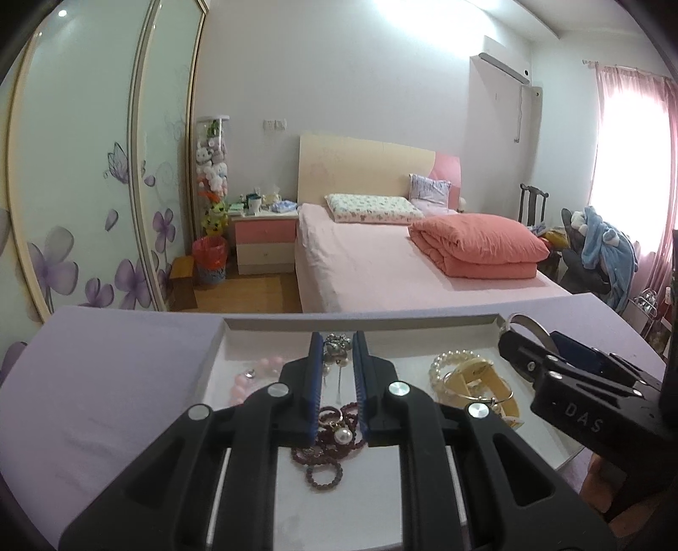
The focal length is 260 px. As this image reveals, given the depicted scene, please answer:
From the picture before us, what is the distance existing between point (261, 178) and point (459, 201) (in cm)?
180.0

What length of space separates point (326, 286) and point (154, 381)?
84.8 centimetres

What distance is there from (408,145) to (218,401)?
2.342 m

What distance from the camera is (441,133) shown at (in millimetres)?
2021

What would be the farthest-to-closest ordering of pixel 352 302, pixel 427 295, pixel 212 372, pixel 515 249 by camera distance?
pixel 515 249 → pixel 427 295 → pixel 352 302 → pixel 212 372

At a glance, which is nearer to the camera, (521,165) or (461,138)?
(461,138)

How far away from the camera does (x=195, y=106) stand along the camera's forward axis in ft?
4.938

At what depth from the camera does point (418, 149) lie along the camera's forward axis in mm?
2007

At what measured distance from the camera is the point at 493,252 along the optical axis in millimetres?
1082

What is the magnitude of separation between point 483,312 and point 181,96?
6.972ft

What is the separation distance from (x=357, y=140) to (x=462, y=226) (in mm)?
1203

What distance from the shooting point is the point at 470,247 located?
1.065m

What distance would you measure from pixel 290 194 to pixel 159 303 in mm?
1312

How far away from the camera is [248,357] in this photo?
23.7 centimetres

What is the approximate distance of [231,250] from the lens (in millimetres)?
1925

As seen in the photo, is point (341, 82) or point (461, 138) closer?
point (341, 82)

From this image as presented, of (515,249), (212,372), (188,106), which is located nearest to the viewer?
(212,372)

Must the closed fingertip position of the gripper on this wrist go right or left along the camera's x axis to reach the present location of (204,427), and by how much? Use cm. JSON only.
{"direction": "left", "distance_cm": 3.6}

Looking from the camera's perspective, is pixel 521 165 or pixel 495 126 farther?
pixel 521 165

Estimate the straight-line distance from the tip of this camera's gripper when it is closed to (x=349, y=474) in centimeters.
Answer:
10.9

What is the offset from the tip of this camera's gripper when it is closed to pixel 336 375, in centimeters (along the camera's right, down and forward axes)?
(-0.1, 5.8, 10.2)

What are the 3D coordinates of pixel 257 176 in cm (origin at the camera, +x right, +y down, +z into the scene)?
(-64.7, -80.3, 190.9)

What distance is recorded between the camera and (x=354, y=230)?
1.591 meters

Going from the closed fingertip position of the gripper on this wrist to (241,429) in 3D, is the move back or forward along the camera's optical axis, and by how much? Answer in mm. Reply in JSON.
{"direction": "back", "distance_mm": 76}

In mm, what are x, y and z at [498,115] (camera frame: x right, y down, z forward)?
(1723, -1722, 2002)

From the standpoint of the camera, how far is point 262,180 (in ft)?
6.342

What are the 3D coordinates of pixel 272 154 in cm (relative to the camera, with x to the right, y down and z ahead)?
(-52.1, -96.6, 185.4)
